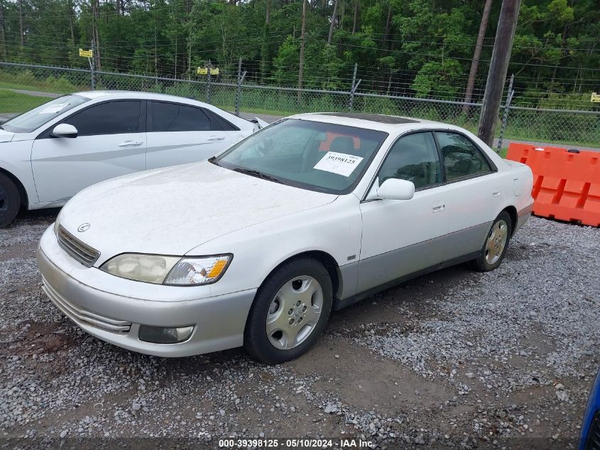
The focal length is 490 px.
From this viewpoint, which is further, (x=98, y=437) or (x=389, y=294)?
(x=389, y=294)

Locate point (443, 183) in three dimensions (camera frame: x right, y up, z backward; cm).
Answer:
(123, 36, -416)

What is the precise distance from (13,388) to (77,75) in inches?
1054

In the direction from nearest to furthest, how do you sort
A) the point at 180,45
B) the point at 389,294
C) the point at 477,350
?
the point at 477,350
the point at 389,294
the point at 180,45

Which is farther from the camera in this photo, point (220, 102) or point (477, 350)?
point (220, 102)

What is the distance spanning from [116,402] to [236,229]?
3.77 ft

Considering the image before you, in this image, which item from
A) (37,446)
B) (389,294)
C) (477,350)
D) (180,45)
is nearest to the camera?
(37,446)

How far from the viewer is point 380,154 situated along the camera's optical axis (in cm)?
365

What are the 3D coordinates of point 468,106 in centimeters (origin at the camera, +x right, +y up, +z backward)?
(818, 573, -2367)

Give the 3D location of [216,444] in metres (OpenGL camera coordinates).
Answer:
(-0.42, -1.10, -2.44)

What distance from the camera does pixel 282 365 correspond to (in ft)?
10.3

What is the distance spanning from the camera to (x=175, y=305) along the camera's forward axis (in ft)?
8.36

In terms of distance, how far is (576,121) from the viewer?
68.9ft

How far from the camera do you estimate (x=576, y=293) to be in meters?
4.72

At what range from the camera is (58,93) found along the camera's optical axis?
2333 cm

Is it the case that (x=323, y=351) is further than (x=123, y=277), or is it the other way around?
(x=323, y=351)

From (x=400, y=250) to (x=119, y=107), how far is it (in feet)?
12.9

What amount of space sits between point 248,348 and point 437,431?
3.82ft

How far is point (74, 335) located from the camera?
327 centimetres

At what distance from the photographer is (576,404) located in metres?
3.01

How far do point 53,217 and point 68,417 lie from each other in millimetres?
3931

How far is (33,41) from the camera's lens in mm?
44938

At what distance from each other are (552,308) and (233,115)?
15.2 ft
